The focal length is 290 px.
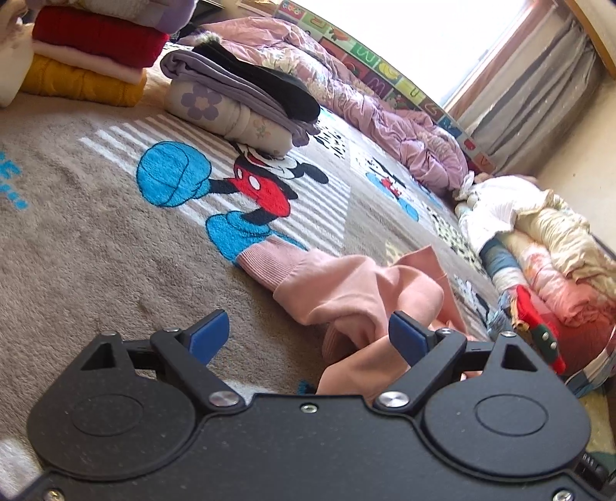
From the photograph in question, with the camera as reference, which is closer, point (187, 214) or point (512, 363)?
point (512, 363)

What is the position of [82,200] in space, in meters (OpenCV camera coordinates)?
(-0.171, -0.036, 0.165)

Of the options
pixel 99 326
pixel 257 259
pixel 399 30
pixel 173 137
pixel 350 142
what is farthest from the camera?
pixel 399 30

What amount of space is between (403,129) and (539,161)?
1.18 meters

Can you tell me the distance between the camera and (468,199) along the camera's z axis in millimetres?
1266

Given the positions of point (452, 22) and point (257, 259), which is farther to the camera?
point (452, 22)

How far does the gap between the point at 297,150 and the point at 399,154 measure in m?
0.99

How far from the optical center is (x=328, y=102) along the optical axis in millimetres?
1242

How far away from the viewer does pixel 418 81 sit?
1552 mm

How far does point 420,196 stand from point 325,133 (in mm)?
450

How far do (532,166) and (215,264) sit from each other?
2244 millimetres

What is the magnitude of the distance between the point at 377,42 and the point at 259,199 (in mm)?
1729

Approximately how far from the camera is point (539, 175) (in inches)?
61.22

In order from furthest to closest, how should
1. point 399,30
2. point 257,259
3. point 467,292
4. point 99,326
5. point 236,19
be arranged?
point 399,30
point 236,19
point 467,292
point 257,259
point 99,326

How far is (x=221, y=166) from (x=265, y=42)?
127.4 centimetres

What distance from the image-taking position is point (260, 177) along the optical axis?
1.172 ft

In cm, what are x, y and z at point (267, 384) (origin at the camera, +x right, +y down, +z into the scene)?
(-2.7, 8.8, 17.1)

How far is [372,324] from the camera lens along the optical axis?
0.608 feet

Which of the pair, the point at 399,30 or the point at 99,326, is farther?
the point at 399,30

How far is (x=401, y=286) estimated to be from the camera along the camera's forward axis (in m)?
0.23

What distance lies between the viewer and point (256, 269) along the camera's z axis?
220mm

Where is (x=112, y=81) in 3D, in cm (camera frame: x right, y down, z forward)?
(-24.4, -20.7, 24.8)

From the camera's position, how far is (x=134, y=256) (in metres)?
0.17
